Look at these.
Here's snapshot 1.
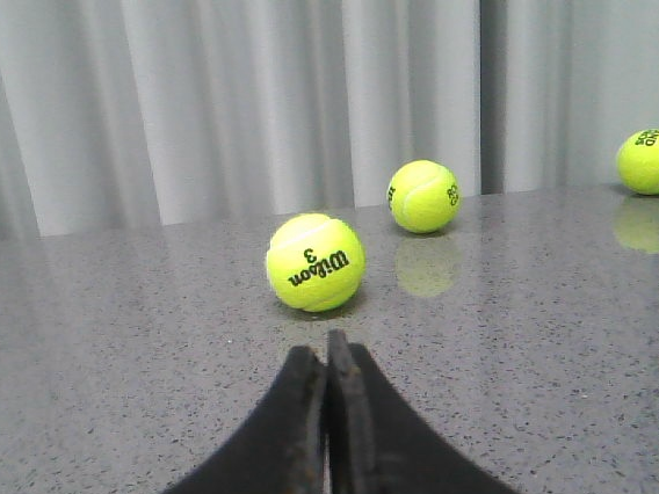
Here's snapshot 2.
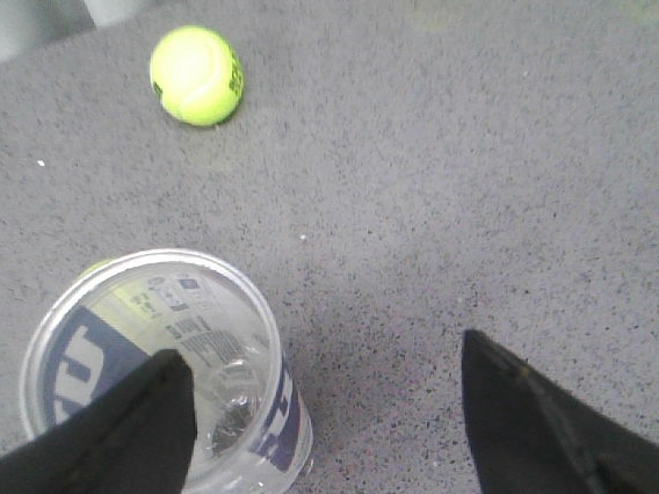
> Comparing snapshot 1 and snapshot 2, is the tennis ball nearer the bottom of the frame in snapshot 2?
no
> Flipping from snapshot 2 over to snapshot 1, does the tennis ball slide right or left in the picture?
right
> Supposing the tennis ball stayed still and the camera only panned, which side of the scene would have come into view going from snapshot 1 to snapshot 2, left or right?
right
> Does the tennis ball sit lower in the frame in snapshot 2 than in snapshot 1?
no
